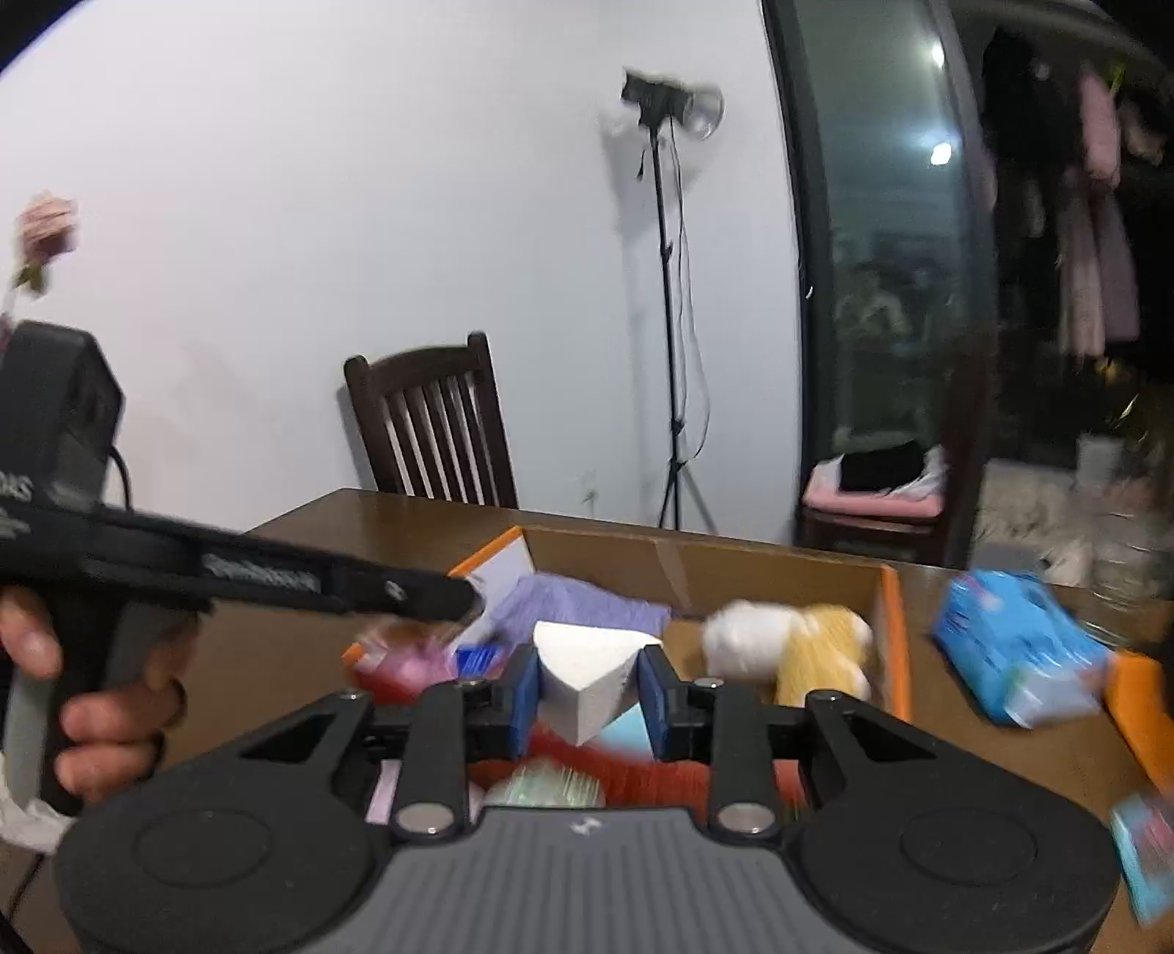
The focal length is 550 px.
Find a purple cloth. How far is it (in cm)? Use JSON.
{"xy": [544, 597], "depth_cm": 43.1}
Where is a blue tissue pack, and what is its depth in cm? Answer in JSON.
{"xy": [1012, 643], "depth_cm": 28.7}
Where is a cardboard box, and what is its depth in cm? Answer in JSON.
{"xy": [687, 574], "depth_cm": 44.5}
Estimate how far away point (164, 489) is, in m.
0.629
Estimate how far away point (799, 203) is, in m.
1.441
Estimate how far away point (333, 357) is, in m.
0.876
